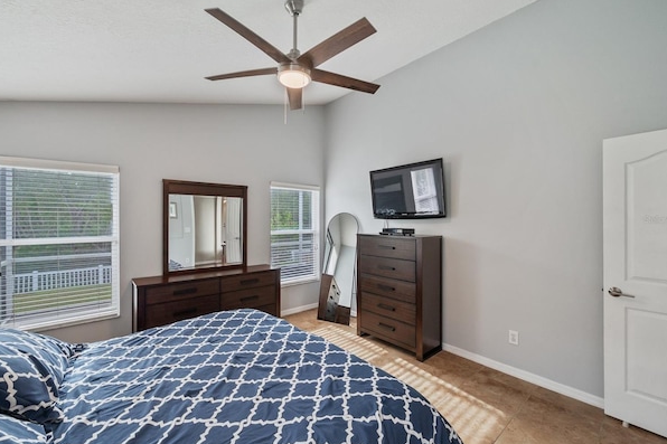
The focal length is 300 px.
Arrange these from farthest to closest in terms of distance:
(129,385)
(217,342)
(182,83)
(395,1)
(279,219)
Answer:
(279,219)
(182,83)
(395,1)
(217,342)
(129,385)

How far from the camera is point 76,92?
97.3 inches

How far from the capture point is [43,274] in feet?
8.44

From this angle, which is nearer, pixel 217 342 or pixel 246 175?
pixel 217 342

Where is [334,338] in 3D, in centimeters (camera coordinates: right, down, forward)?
(0, 134, 344)

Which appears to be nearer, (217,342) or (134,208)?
(217,342)

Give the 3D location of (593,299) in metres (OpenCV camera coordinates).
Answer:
(1.94, 0.58, 2.28)

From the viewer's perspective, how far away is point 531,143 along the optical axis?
102 inches

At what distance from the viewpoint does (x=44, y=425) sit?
1097 millimetres

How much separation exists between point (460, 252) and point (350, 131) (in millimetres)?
2234

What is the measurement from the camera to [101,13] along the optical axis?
1598 mm

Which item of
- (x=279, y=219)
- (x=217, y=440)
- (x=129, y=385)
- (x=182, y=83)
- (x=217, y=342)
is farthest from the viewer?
(x=279, y=219)

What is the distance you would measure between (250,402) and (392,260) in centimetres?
219

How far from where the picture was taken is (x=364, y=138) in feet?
13.2

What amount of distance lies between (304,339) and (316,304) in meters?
2.78

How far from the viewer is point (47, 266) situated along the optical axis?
259 cm

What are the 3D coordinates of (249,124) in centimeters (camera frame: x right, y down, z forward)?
(-112, -128, 384)

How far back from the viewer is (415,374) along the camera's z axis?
2.68 meters

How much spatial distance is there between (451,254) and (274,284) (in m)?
2.06

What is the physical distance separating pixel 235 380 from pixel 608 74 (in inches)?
125

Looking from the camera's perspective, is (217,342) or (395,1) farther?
(395,1)

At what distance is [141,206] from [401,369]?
3065mm

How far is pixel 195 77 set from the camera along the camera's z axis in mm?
2605
